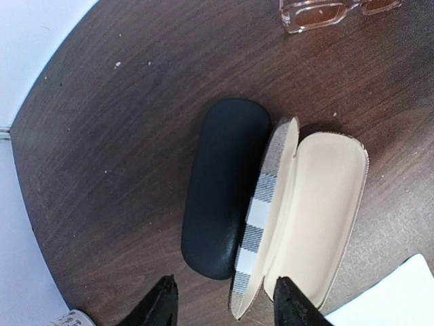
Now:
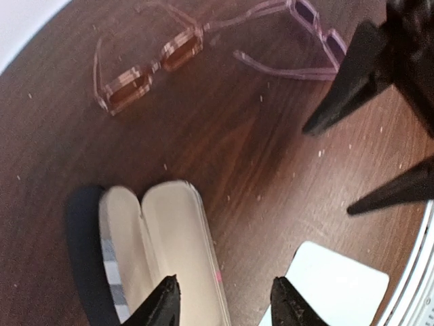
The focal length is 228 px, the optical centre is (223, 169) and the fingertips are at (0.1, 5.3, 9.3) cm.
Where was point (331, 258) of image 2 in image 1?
[426, 280]
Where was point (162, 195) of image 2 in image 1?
[325, 144]
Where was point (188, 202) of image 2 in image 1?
[353, 162]
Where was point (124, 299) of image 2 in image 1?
[257, 247]
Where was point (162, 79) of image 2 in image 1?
[353, 20]
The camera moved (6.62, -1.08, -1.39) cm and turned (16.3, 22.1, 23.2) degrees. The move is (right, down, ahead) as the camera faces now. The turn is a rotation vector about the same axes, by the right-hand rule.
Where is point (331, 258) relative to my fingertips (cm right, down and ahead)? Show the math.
Same point in image 1: (426, 280)
Lens distortion: too large to triangulate
Estimated depth ≈ 21.3 cm
Right of the camera ≈ 11.5 cm
Down from the camera ≈ 9.5 cm
From the fingertips = (right, down, depth) - fingertips = (11.5, 9.5, 21.3) - (0.1, 5.3, 9.3) = (11.4, 4.2, 12.0) cm
Between the fingers? no
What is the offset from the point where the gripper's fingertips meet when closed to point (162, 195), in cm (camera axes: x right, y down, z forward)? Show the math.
Same point in image 1: (325, 144)
Lens distortion: too large to triangulate
Estimated depth ≈ 20.1 cm
Right of the camera ≈ -5.5 cm
Down from the camera ≈ 2.4 cm
From the fingertips = (right, down, depth) - fingertips = (-5.5, 2.4, 20.1) - (0.1, 5.3, 9.3) = (-5.6, -2.9, 10.8) cm
Between the fingers? no
